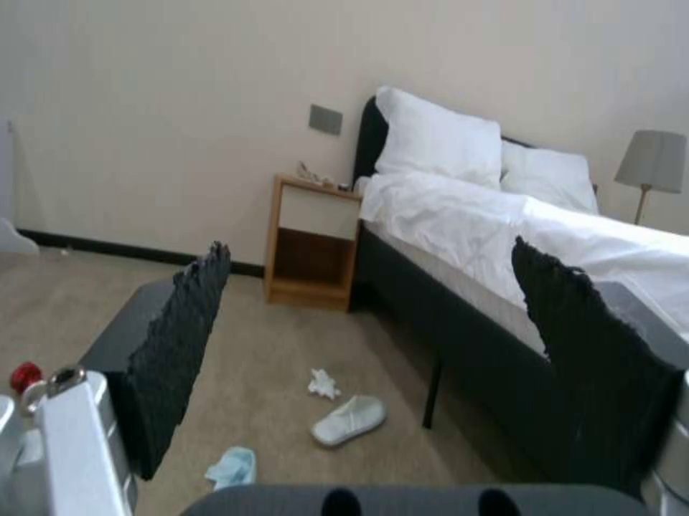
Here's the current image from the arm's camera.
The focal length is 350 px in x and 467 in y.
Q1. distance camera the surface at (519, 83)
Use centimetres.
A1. Around 209.4 centimetres.

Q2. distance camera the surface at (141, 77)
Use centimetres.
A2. Around 160.1 centimetres.

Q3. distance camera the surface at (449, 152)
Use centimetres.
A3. Around 175.3 centimetres.

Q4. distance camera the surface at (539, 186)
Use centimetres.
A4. Around 199.7 centimetres.

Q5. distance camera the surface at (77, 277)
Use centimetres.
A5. Around 140.5 centimetres.

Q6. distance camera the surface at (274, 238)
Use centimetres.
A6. Around 159.1 centimetres.

